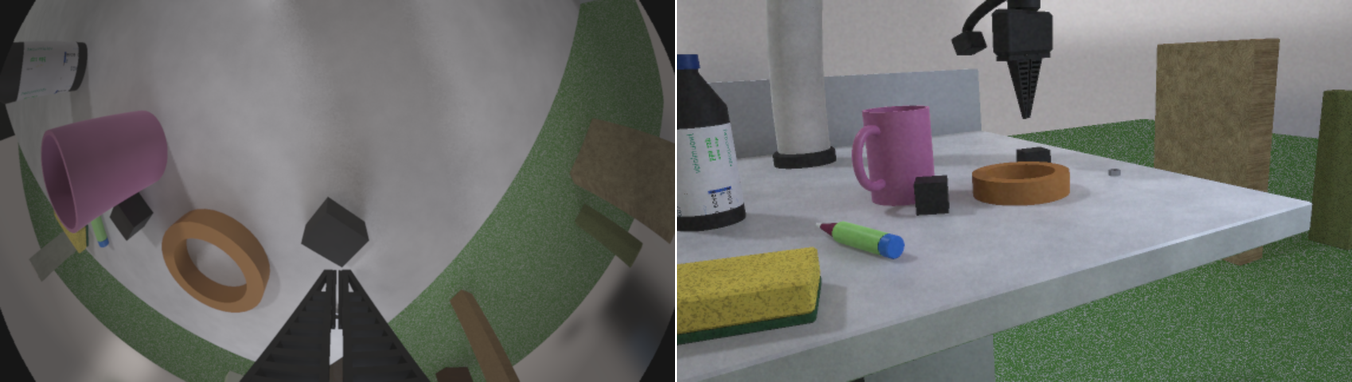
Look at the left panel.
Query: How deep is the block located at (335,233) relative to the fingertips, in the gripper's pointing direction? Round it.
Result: 4 centimeters
